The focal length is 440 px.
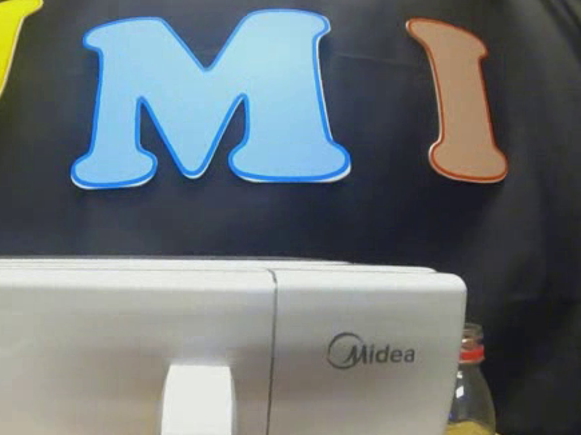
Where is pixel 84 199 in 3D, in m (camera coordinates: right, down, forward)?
(-0.237, -0.032, 0.473)

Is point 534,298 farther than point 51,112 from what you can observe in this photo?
Yes

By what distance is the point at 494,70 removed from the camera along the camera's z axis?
0.59 meters

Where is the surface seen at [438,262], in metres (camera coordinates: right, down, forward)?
(0.188, 0.056, 0.529)

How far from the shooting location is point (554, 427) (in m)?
0.54

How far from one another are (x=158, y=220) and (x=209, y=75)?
217 millimetres

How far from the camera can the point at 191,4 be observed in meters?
0.54

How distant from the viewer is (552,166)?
58.1 centimetres

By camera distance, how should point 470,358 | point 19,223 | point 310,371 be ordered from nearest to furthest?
point 310,371 → point 470,358 → point 19,223

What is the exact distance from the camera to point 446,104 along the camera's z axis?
1.834ft

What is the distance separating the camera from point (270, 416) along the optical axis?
0.410ft

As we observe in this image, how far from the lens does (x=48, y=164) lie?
473 mm

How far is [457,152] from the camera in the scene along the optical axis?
55.1 cm

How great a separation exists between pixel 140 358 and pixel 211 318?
27 millimetres

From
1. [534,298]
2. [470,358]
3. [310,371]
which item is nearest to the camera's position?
[310,371]

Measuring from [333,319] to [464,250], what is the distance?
18.06 inches

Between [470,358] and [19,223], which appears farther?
[19,223]

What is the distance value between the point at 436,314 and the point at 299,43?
0.50 m

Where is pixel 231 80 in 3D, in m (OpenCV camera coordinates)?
(-0.063, -0.195, 0.513)

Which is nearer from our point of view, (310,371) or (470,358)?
(310,371)

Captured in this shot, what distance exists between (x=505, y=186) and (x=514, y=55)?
0.899 feet

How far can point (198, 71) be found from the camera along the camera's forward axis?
511 mm

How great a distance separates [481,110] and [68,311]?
60.8 centimetres
